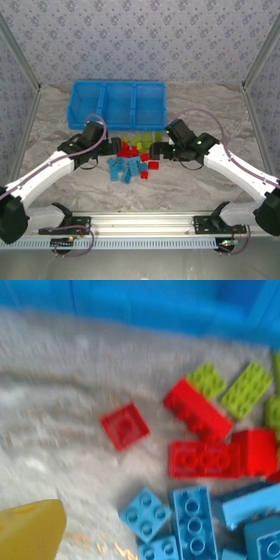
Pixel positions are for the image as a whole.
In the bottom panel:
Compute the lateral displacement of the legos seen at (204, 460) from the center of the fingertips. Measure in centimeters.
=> Right: 2.5 centimeters
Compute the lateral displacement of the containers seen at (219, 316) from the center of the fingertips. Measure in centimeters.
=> Right: 3.5 centimeters
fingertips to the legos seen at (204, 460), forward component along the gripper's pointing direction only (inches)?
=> About 4.4 inches
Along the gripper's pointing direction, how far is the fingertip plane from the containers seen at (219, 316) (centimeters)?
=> About 14.8 centimeters
